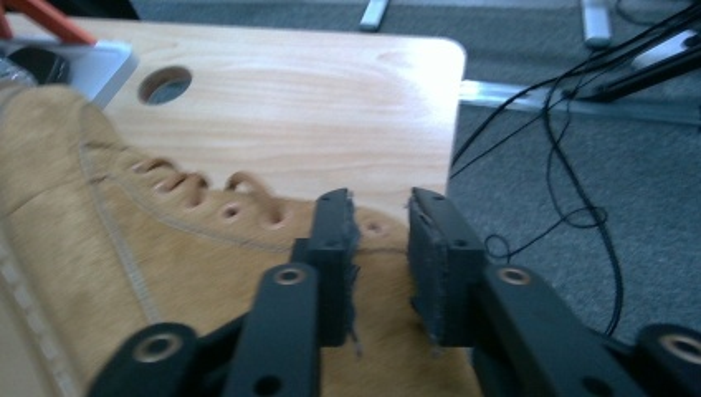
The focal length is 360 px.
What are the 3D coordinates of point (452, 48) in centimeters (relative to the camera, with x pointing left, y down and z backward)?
(-8.5, -12.3, -29.3)

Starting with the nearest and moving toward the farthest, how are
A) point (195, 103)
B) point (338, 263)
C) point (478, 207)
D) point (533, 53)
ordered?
point (338, 263), point (195, 103), point (478, 207), point (533, 53)

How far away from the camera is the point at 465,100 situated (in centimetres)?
107.4

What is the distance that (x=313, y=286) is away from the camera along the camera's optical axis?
68 mm

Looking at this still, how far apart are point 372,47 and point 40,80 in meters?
0.276

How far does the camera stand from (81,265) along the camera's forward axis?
115 millimetres

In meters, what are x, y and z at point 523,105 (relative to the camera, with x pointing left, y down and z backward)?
(-0.504, -0.271, -1.031)

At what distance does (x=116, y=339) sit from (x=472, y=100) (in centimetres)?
111.3

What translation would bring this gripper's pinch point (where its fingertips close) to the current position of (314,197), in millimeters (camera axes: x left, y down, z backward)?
(31, -9, -122)

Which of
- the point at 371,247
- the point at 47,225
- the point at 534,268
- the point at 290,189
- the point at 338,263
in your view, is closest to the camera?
the point at 338,263

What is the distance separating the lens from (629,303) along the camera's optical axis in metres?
0.739

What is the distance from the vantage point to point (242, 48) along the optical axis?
326mm

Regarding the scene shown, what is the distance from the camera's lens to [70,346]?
0.105m

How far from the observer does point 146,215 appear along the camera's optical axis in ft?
0.420

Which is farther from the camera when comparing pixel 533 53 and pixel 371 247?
pixel 533 53

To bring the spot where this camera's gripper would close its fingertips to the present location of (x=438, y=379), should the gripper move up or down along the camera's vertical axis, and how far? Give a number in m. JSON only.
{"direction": "down", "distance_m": 0.032}

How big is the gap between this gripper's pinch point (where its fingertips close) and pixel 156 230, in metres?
0.077

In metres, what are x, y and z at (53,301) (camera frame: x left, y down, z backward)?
(0.093, 0.032, -0.112)

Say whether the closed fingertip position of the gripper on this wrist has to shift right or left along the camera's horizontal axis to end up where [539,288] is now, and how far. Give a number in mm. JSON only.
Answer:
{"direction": "right", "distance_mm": 26}

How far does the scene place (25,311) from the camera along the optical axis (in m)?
0.111

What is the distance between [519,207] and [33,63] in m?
0.909

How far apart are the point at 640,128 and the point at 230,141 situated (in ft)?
3.610

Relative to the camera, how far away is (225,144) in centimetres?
26.8

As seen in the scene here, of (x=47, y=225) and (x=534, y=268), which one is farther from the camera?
(x=534, y=268)

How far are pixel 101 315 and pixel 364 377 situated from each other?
8.3 cm

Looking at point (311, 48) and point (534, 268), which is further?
point (534, 268)

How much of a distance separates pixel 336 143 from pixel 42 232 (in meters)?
0.173
